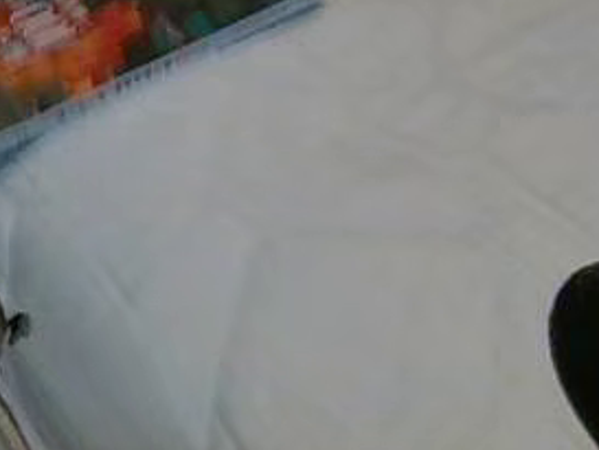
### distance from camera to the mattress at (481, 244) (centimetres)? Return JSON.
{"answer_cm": 34.0}

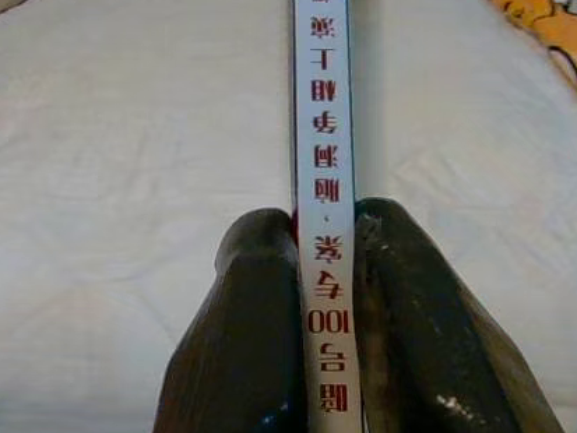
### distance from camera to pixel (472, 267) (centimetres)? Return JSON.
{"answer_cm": 36.9}

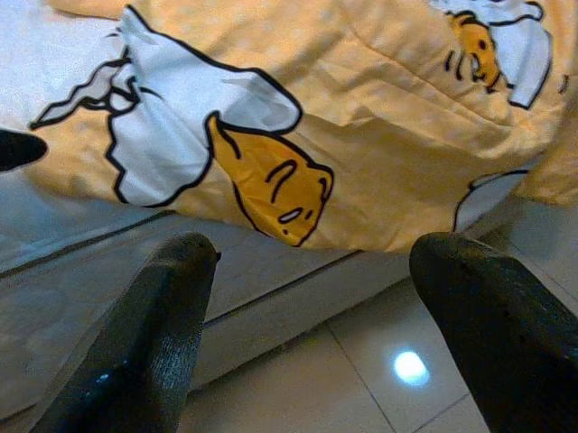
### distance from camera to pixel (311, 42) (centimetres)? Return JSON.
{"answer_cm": 31.3}

